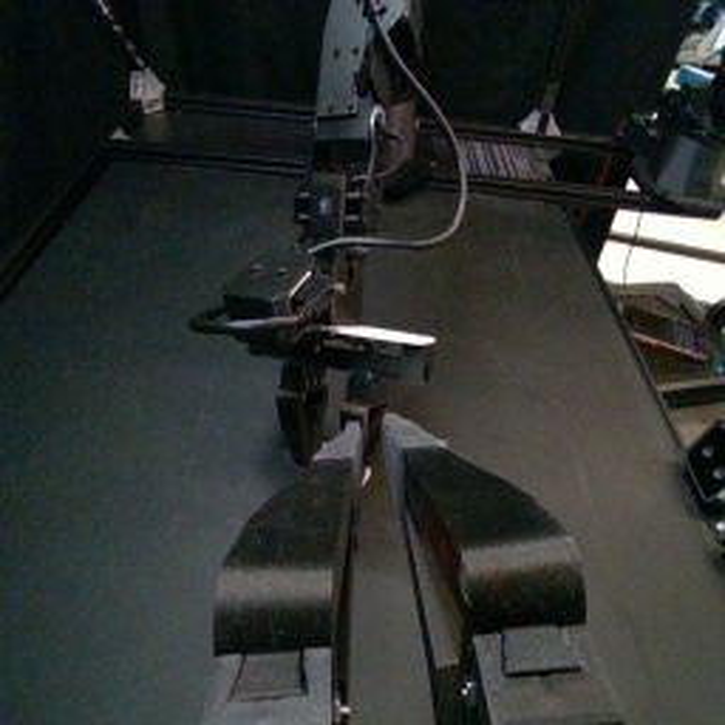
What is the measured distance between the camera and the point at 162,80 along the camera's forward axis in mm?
837

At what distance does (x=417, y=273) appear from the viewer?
585 millimetres

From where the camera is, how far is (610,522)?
39.3 centimetres

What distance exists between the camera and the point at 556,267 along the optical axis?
0.62 metres

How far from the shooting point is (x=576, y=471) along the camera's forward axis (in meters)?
0.42

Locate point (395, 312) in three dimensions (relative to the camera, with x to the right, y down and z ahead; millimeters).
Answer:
(40, -49, 537)

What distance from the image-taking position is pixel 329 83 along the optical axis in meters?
0.34

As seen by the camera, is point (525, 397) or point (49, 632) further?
point (525, 397)

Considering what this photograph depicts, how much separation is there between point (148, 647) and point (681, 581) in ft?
1.38

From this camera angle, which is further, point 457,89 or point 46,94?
point 457,89

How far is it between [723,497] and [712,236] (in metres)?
1.31

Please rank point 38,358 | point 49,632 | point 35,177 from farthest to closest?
point 35,177 → point 38,358 → point 49,632

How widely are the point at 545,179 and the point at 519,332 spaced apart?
315 millimetres

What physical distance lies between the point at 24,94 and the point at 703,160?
0.97 m

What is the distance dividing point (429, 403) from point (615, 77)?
0.69 m

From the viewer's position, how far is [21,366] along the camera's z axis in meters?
0.45

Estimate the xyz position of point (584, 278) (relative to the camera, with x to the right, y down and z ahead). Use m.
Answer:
(0.307, -0.092, 0.608)

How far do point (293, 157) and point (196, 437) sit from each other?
0.44 m

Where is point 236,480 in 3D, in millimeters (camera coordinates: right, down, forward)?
(-111, 74, 392)

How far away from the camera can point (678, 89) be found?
748 millimetres

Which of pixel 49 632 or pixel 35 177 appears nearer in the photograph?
pixel 49 632

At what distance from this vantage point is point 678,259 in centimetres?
131.0

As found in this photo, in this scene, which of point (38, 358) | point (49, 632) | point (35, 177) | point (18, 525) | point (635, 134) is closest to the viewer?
point (49, 632)
